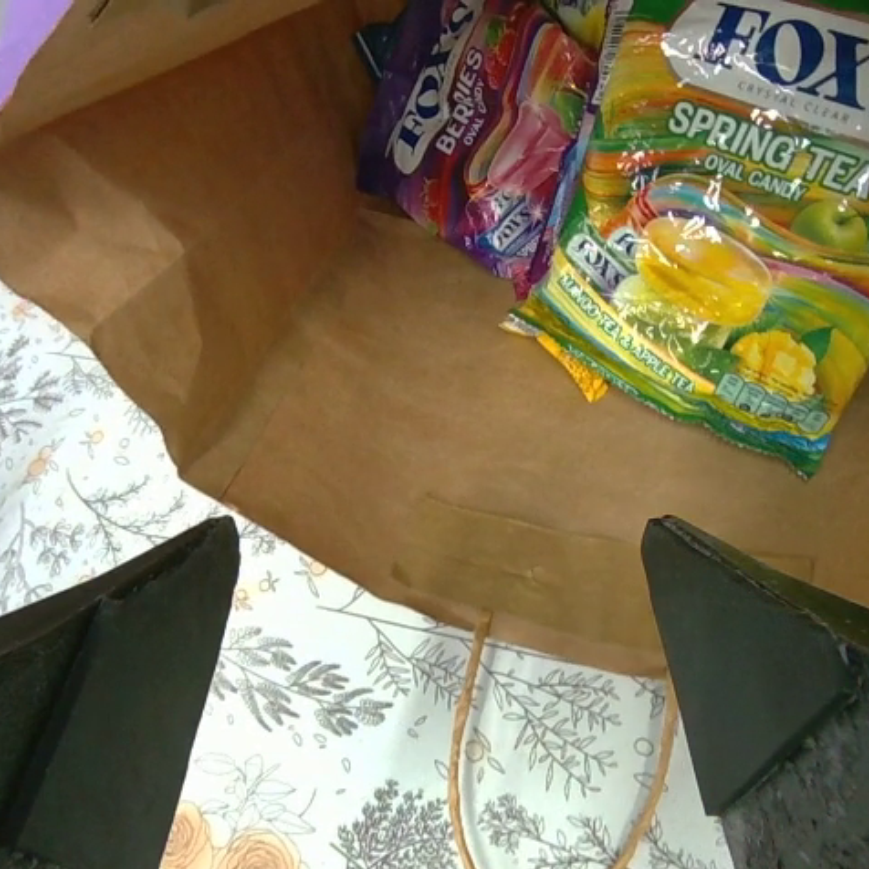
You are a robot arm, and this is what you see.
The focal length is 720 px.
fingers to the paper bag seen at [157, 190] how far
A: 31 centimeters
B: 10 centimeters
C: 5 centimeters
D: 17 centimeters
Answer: D
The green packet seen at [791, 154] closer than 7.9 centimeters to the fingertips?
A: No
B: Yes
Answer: A
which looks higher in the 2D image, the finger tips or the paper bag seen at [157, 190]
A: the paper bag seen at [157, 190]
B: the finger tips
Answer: A
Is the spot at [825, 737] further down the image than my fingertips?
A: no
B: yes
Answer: B
